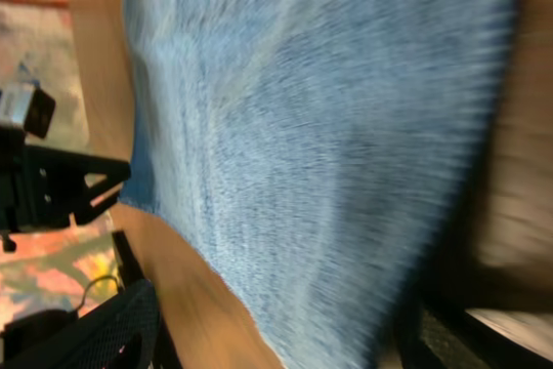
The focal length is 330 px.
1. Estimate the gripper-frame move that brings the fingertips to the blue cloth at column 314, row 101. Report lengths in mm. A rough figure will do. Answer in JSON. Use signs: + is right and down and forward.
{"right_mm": 14, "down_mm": -50, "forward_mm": 39}
